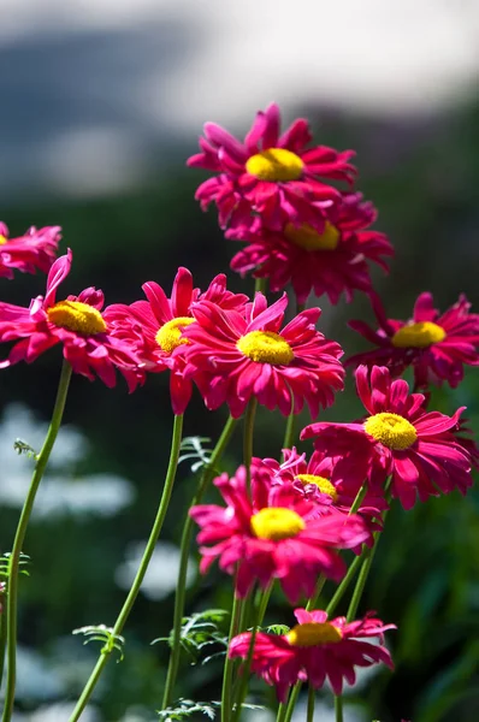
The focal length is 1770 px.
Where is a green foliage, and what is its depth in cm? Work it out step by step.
Location: (104, 638)
Edges: (80, 627), (122, 647)
Size in the image = √((122 − 80)² + (647 − 627)²) = 47 px
Actual size ≈ 1.7 cm
Depth = focal length × actual size / size in the image = 1770 × 1.7 / 47 = 64.0 cm
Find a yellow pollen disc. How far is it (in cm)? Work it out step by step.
Location: (77, 318)
Edges: (48, 309), (106, 326)
Size in the image = √((106 − 48)² + (326 − 309)²) = 60 px
Actual size ≈ 2.1 cm
Depth = focal length × actual size / size in the image = 1770 × 2.1 / 60 = 62.0 cm
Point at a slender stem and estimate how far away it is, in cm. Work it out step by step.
Location: (184, 558)
Edges: (163, 708), (230, 416)
Size in the image = √((230 − 163)² + (708 − 416)²) = 300 px
Actual size ≈ 10.8 cm
Depth = focal length × actual size / size in the image = 1770 × 10.8 / 300 = 63.7 cm
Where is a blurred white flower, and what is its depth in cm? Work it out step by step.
Location: (155, 569)
Edges: (117, 568), (195, 570)
Size in the image = √((195 − 117)² + (570 − 568)²) = 78 px
Actual size ≈ 4.7 cm
Depth = focal length × actual size / size in the image = 1770 × 4.7 / 78 = 106.7 cm
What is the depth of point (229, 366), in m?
0.598
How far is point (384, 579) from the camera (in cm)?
110.2
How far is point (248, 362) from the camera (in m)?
0.603
